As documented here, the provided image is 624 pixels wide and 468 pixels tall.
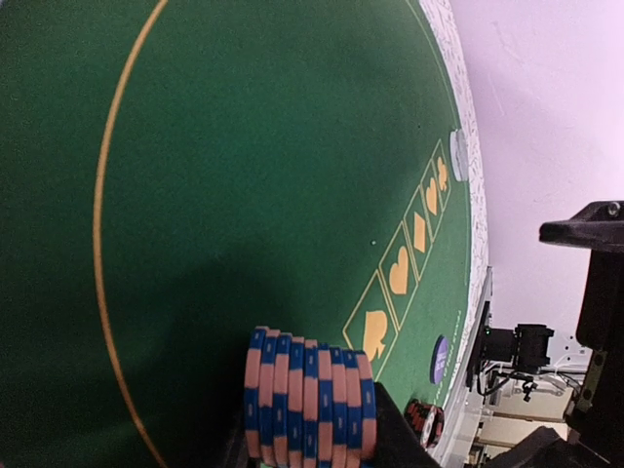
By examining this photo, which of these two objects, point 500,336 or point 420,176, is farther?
point 500,336

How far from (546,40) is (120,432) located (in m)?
0.748

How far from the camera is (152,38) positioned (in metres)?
0.070

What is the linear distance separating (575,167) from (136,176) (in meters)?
0.728

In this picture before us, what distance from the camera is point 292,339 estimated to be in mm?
84

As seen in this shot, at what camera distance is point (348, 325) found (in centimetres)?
14.7

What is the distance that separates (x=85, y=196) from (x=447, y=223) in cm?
29.9

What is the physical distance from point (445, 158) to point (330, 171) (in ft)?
0.698

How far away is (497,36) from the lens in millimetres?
500

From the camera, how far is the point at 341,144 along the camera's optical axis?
14.3 cm

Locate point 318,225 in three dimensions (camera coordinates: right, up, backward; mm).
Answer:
(3, 1, -129)

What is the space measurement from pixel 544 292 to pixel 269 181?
0.814m

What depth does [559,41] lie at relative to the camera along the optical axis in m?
0.434

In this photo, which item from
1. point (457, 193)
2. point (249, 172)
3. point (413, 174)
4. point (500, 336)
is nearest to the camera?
point (249, 172)

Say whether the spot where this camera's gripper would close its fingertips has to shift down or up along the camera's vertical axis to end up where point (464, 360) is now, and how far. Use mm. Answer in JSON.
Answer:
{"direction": "down", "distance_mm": 140}

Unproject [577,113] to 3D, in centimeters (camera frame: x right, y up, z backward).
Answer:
(51.5, 22.2, -46.8)

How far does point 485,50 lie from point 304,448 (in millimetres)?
702

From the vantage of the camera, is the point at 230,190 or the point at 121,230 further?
the point at 230,190

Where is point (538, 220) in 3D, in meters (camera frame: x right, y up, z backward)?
(0.489, 0.018, -0.595)

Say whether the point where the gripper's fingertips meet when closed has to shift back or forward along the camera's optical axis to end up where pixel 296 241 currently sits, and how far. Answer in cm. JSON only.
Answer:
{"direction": "forward", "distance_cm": 2.4}

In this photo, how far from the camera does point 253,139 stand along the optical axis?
3.98 inches

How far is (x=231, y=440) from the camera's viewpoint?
6.4 cm

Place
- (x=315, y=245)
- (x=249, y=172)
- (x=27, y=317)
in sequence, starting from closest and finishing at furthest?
(x=27, y=317) → (x=249, y=172) → (x=315, y=245)

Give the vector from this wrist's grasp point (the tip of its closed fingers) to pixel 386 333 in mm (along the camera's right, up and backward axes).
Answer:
(44, -8, -88)

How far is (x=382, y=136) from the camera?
7.08 inches

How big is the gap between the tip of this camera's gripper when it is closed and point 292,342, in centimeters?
2.7
